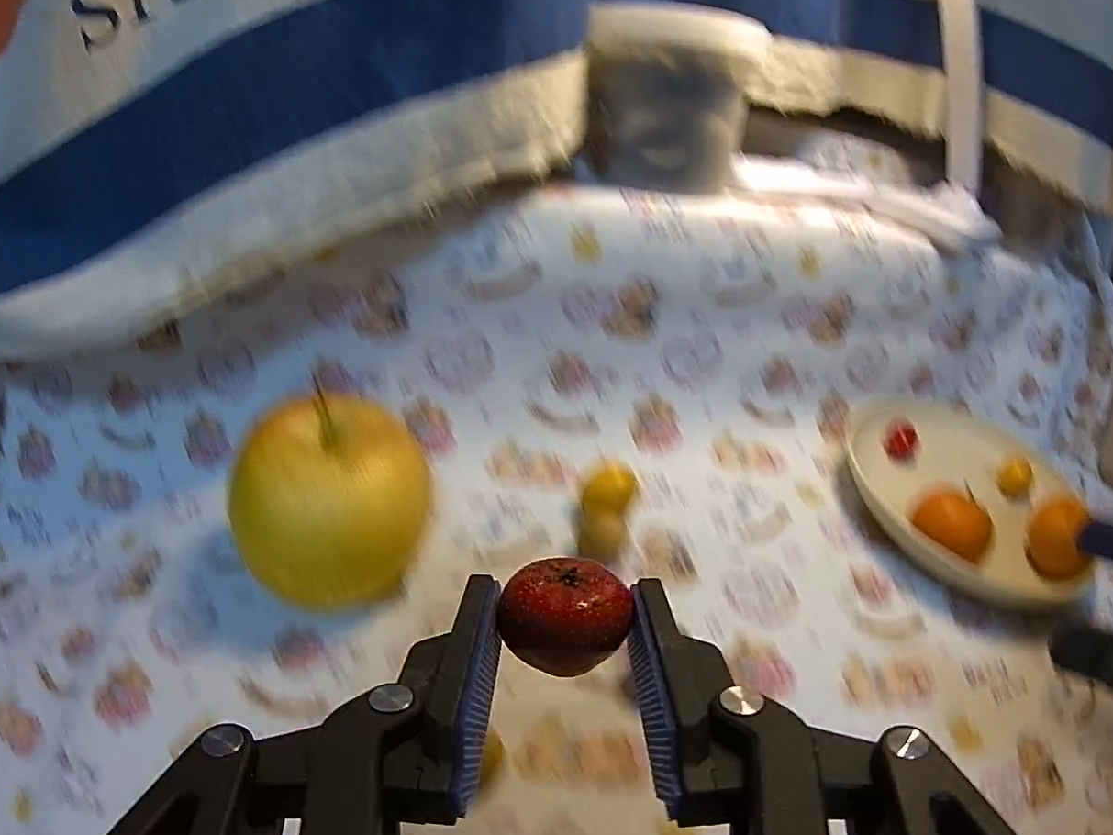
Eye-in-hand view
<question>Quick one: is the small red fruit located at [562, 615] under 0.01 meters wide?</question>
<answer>No.</answer>
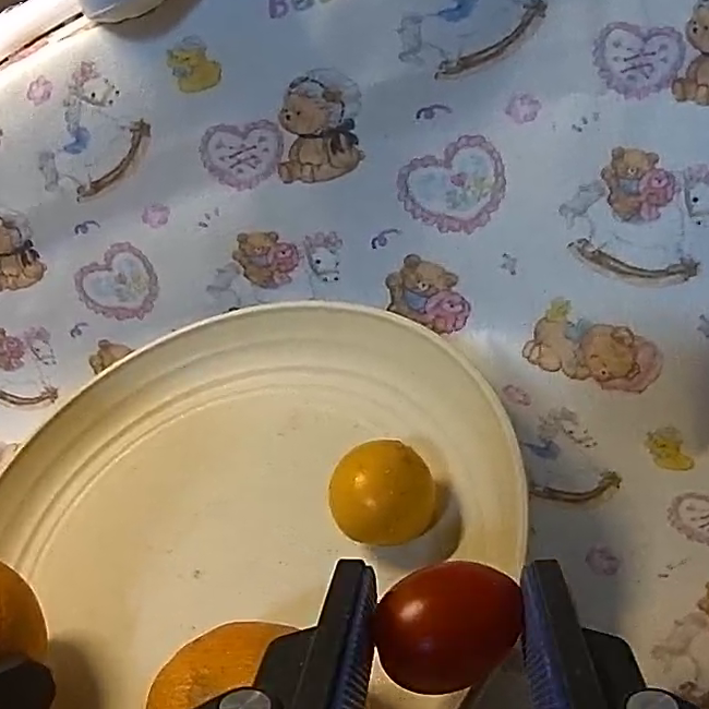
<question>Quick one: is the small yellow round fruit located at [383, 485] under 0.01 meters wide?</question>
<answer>No.</answer>
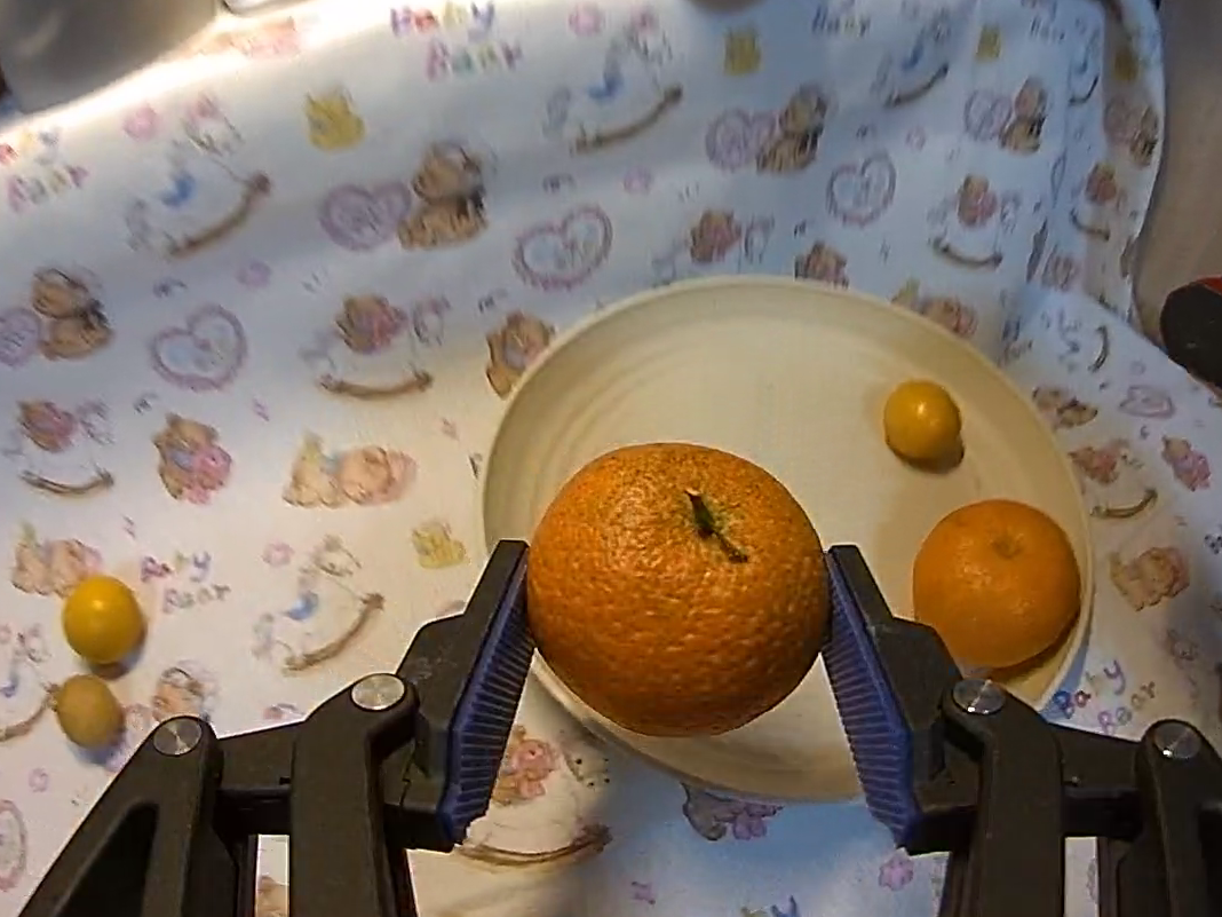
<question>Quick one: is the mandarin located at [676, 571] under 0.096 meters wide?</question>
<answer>Yes.</answer>
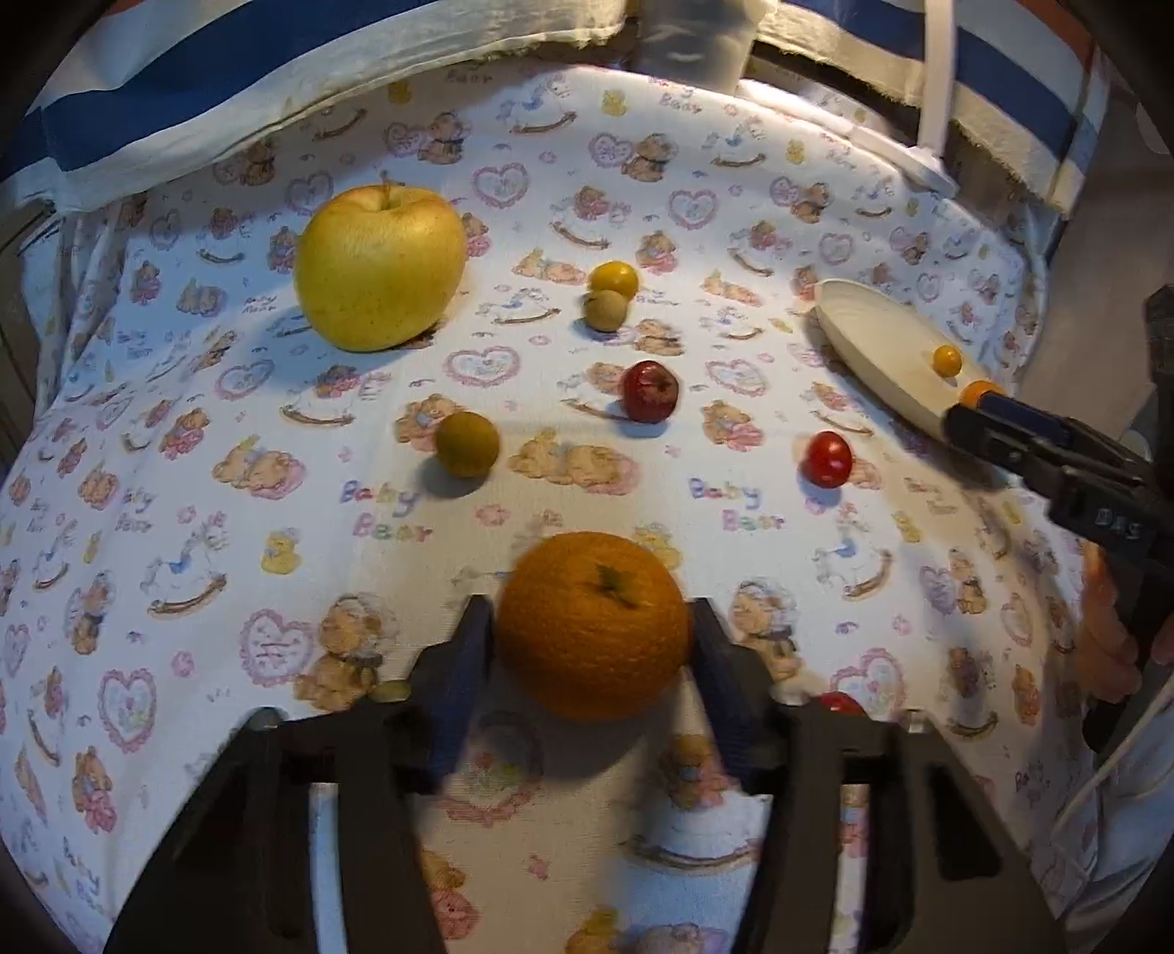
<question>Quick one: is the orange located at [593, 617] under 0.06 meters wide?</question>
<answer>Yes.</answer>
